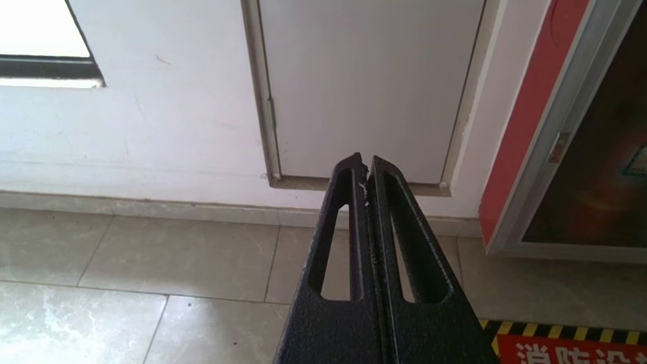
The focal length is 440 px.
Question: What is the distance between the spot at (75,240) and the spot at (587,65), measured point to point? In m, please. Reply in plain English.
Answer: The straight-line distance between the spot at (75,240) and the spot at (587,65) is 1.52 meters.

Question: How far off is the spot at (587,65) from whoever took this picture? In m, please. Reply in plain English.
Answer: From the lens, the spot at (587,65) is about 0.79 meters away.

Question: I'd like to know the distance between the spot at (504,17) and the spot at (566,311). In m, please. Reply in plain English.
Answer: Measured in 3D, the distance from the spot at (504,17) to the spot at (566,311) is 0.85 meters.

Question: Is the spot at (566,311) more than 2 meters from where the picture was taken?
Answer: nope

